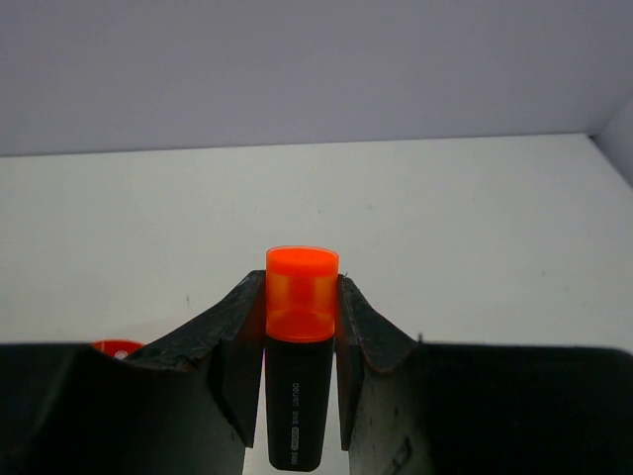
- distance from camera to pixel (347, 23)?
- 49.7cm.
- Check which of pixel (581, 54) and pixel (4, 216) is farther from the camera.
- Pixel (581, 54).
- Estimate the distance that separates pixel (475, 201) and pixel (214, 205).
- 42.8cm.
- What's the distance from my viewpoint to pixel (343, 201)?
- 61.0cm.
